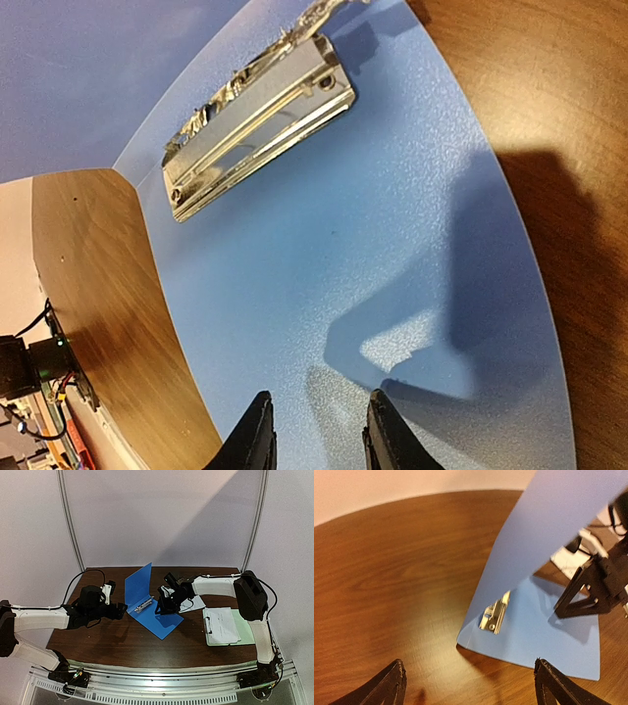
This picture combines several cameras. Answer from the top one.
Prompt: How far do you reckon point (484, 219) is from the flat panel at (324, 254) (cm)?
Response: about 4.9 cm

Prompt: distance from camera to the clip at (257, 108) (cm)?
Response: about 9.9 cm

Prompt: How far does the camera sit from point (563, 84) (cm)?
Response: about 6.1 cm

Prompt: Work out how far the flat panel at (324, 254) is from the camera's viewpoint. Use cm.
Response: about 10.4 cm

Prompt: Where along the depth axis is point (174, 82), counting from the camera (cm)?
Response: about 12.6 cm

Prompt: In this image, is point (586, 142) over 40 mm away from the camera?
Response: yes

